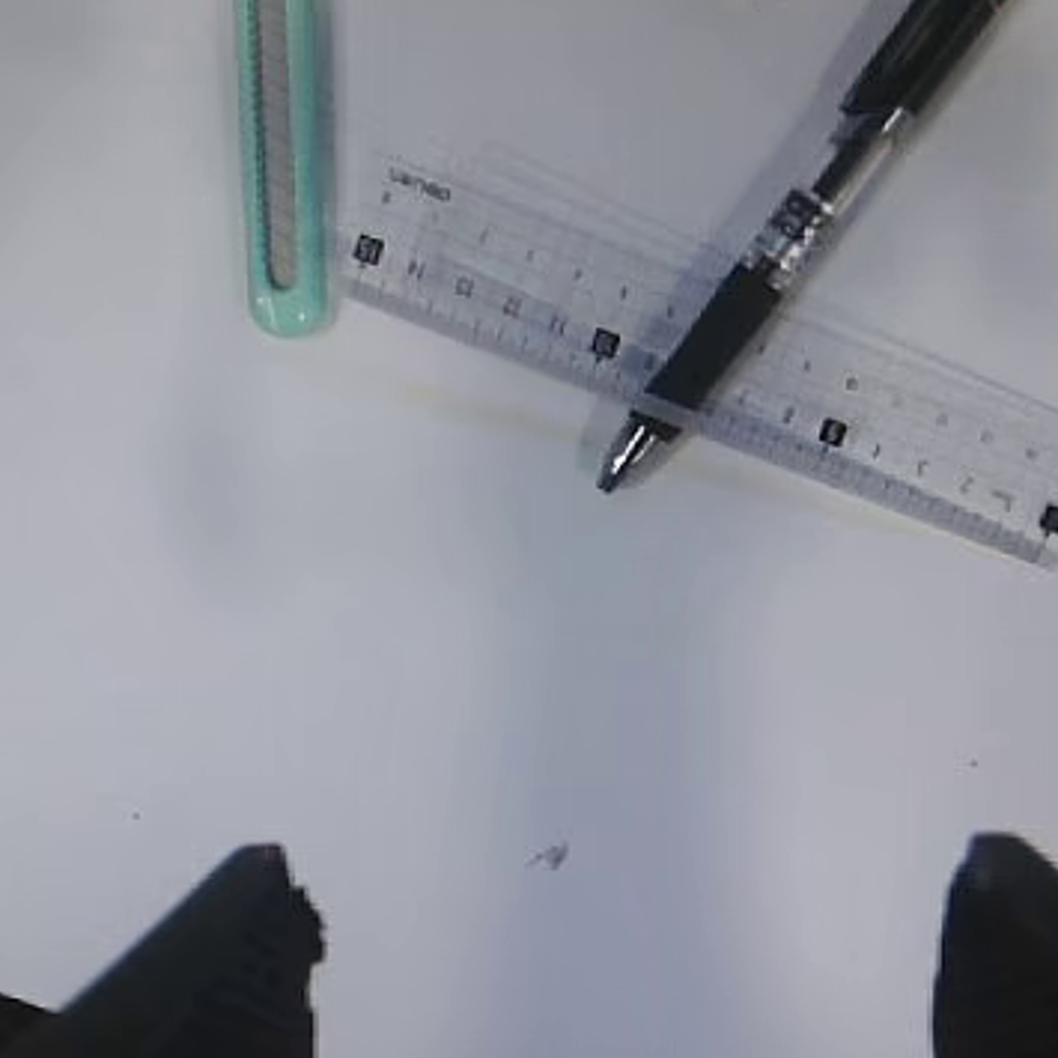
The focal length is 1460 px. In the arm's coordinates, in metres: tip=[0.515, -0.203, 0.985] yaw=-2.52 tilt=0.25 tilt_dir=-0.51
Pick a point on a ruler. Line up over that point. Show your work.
Ruler: pixel (505, 260)
Where the gripper would land: (690, 514)
Offset right in the picture ≈ -0.037 m
Offset up in the picture ≈ 0.053 m
Picture right, in the arm's axes = (cos(yaw), sin(yaw)) = (cos(-2.52), sin(-2.52)) = (-0.813, -0.582)
Picture up, in the arm's axes = (-sin(yaw), cos(yaw)) = (0.582, -0.813)
Move = offset right × picture right + offset up × picture up = -0.037 × (-0.813, -0.582) + 0.053 × (0.582, -0.813) = (0.061, -0.022) m
Goal = tip + move = (0.515, -0.203) + (0.061, -0.022) = (0.576, -0.225) m
Length of the move = √(0.061² + (-0.022)²) = 0.065 m
Lined up already (within 0.02 m)? 0.065 ≥ 0.02, so no
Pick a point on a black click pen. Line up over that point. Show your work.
Black click pen: pixel (728, 317)
Where the gripper would land: (690, 514)
Offset right in the picture ≈ 0.007 m
Offset up in the picture ≈ 0.041 m
Picture right, in the arm's axes = (cos(yaw), sin(yaw)) = (cos(-2.52), sin(-2.52)) = (-0.813, -0.582)
Picture up, in the arm's axes = (-sin(yaw), cos(yaw)) = (0.582, -0.813)
Move = offset right × picture right + offset up × picture up = 0.007 × (-0.813, -0.582) + 0.041 × (0.582, -0.813) = (0.018, -0.037) m
Goal = tip + move = (0.515, -0.203) + (0.018, -0.037) = (0.533, -0.240) m
Length of the move = √(0.018² + (-0.037)²) = 0.041 m
Lined up already (within 0.02 m)? 0.041 ≥ 0.02, so no
